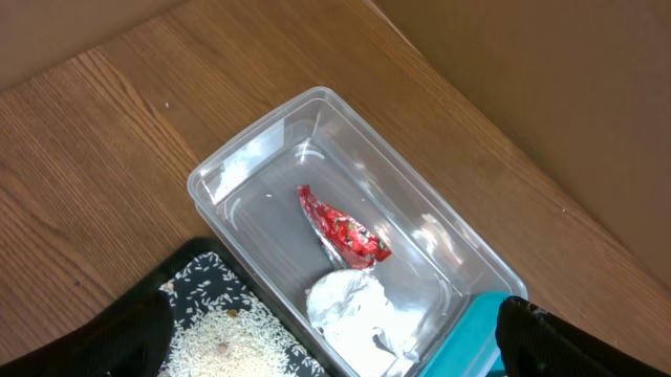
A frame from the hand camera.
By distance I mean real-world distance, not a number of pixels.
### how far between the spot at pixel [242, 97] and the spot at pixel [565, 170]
Between the spot at pixel [242, 97] and the spot at pixel [565, 170], the distance is 48.4cm.

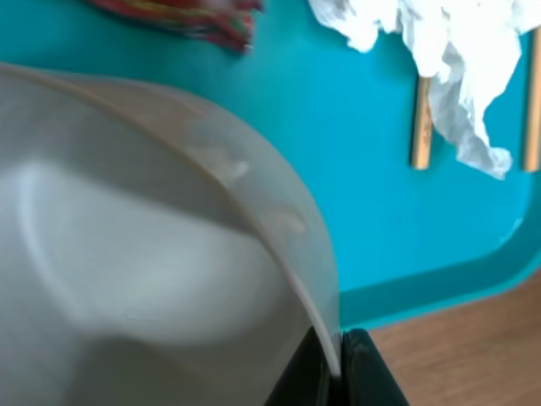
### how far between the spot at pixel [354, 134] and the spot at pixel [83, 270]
Between the spot at pixel [354, 134] and the spot at pixel [83, 270], the distance is 11.3cm.

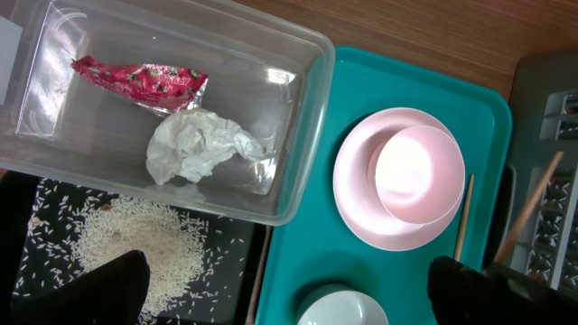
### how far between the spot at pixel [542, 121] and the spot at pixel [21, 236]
Between the spot at pixel [542, 121] and the spot at pixel [21, 236], the distance is 64.8cm.

